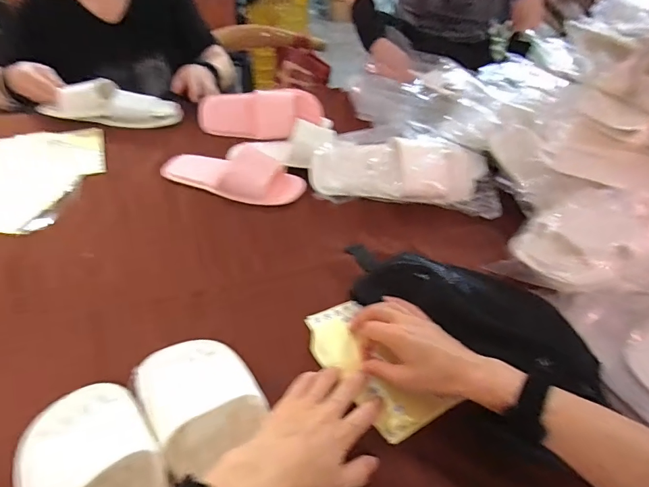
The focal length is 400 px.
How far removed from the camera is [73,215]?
61.0cm

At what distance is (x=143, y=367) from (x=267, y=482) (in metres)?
0.209

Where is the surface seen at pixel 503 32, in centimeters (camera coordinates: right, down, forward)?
(55.8, -65.6, 123.3)

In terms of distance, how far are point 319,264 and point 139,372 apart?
0.821 feet

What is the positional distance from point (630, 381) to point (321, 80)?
4.364 feet

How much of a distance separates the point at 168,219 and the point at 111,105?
0.320m

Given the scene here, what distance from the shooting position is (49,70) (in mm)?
781

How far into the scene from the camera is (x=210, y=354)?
445mm

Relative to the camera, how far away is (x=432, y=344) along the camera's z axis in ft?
1.272

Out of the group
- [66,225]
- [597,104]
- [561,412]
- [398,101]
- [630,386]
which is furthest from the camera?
[398,101]

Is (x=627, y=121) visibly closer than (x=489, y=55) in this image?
Yes

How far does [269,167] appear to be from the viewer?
69.4cm

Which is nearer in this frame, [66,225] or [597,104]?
[597,104]

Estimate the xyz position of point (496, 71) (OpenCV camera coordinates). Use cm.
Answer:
(33.4, -33.4, 77.3)

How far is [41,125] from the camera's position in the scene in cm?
77.5

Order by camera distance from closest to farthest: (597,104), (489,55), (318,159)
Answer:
(597,104) → (318,159) → (489,55)

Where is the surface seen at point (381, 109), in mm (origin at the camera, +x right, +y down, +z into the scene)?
(133, -309, 926)

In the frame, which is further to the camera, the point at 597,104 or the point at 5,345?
the point at 597,104

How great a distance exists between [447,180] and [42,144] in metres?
0.708

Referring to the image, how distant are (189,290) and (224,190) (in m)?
0.205

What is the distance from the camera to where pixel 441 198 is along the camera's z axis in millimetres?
653

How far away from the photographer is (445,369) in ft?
1.227

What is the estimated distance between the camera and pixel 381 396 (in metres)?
0.429
